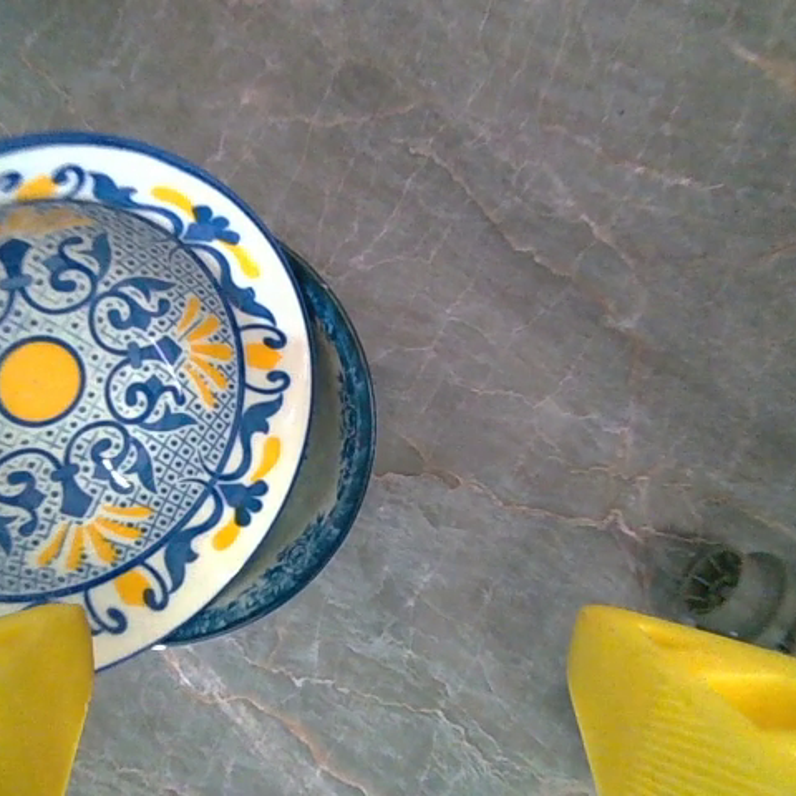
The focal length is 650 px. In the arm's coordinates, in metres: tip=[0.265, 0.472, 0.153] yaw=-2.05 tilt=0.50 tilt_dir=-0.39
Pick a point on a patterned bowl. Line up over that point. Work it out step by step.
Patterned bowl: at (136, 352)
Where the gripper would land: (346, 540)
Gap right in the picture ≈ -0.058 m
Gap up in the picture ≈ 0.051 m
Picture right, in the arm's axes = (cos(yaw), sin(yaw)) = (cos(-2.05), sin(-2.05)) = (-0.461, -0.887)
Picture up, in the arm's axes = (-sin(yaw), cos(yaw)) = (0.887, -0.461)
Move = gap right × picture right + gap up × picture up = -0.058 × (-0.461, -0.887) + 0.051 × (0.887, -0.461) = (0.072, 0.028) m
New position = tip + move = (0.265, 0.472) + (0.072, 0.028) = (0.337, 0.500) m
Distance to move = √(0.072² + 0.028²) = 0.077 m
Already lined up (within 0.02 m)? 0.077 ≥ 0.02, so no
